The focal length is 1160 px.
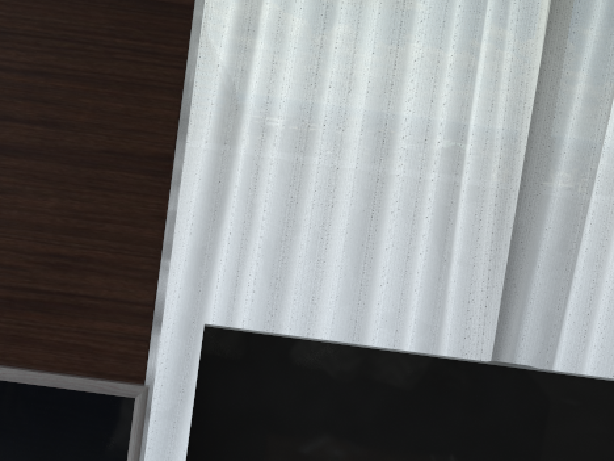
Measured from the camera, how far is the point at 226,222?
363cm

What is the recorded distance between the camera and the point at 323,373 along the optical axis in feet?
7.54

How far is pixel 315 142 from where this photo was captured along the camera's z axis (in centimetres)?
359

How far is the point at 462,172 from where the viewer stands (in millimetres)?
3620

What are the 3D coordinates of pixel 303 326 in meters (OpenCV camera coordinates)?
(-0.01, 0.30, 3.67)

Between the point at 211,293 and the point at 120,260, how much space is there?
1.58m

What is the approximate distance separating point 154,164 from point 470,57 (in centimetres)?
171

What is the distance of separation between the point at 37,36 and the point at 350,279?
1.83 meters

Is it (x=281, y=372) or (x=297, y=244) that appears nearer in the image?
(x=281, y=372)

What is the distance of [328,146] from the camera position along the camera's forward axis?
11.8ft

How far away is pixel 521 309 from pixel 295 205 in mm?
786

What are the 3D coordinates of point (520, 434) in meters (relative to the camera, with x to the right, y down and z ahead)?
(0.42, 0.40, 2.35)

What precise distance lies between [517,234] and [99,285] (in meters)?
1.86

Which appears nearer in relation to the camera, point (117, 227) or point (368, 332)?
point (117, 227)

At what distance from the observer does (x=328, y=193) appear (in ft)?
11.8

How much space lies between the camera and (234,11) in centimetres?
353

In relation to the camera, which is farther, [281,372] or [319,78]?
[319,78]

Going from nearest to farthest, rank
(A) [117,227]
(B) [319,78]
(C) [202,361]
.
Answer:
(A) [117,227], (C) [202,361], (B) [319,78]

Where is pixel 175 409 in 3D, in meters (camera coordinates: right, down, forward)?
(-0.42, 0.56, 3.65)

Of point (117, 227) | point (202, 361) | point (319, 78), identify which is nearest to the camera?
point (117, 227)

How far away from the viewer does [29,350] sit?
6.88ft

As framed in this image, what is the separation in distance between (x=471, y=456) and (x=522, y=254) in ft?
4.58

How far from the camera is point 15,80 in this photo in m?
2.01
